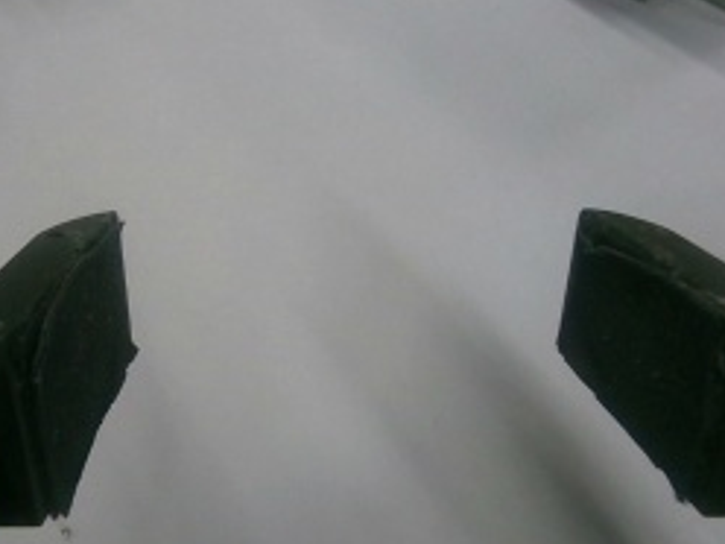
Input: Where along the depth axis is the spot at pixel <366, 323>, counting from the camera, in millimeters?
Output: The depth is 147 millimeters.
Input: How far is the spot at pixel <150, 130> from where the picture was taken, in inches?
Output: Roughly 7.4 inches from the viewpoint.
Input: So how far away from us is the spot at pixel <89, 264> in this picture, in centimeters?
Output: Maybe 8.3 centimeters.
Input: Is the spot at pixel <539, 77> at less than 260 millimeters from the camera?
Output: yes
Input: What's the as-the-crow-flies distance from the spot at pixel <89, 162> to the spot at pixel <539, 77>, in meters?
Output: Approximately 0.132 meters.
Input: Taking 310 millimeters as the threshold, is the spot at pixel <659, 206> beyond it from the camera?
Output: no
